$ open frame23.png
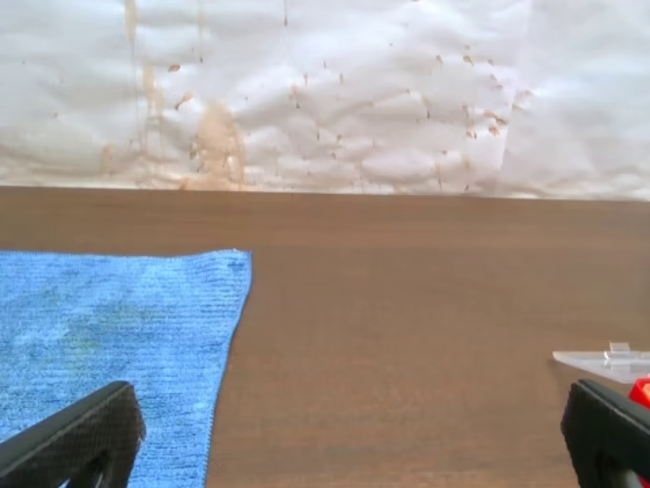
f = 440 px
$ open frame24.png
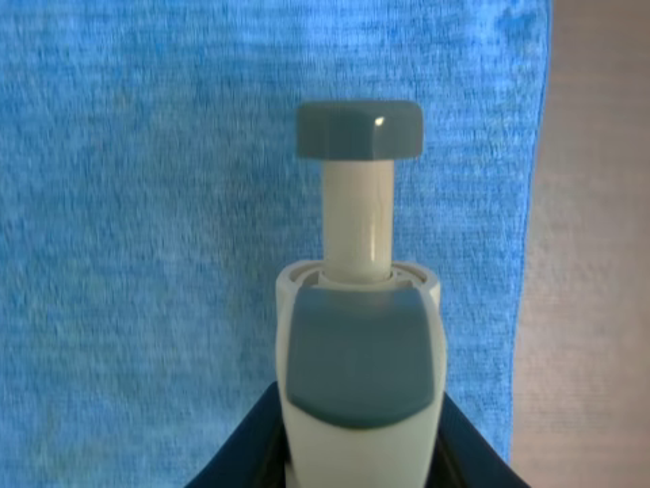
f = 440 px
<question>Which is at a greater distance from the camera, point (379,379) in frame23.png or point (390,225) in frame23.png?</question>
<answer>Point (390,225) in frame23.png</answer>
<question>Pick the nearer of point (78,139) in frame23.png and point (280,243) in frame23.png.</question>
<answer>Point (280,243) in frame23.png</answer>
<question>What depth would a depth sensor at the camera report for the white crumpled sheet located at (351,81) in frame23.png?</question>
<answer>Roughly 56.5 centimetres</answer>
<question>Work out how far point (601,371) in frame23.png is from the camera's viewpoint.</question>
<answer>Roughly 33.2 centimetres</answer>
